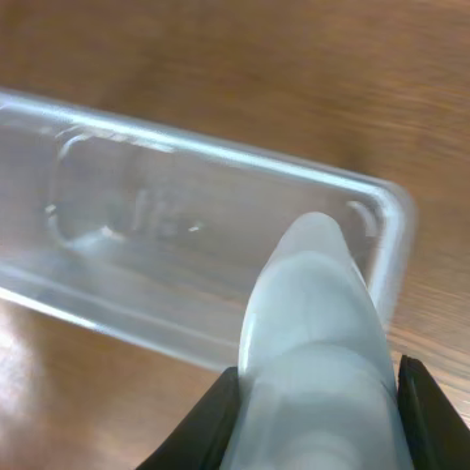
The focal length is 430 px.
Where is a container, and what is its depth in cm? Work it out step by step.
Location: (110, 217)
Edge pixels: (132, 341), (183, 130)
Span in pixels = √((183 - 132)² + (341 - 130)²) = 217 px
Physical span ≈ 19.3 cm
Depth = focal length · physical span / span in pixels = 430 · 19.3 / 217 = 38.2 cm
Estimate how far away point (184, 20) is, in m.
0.349
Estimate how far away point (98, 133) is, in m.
0.371
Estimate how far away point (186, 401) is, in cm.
37.5
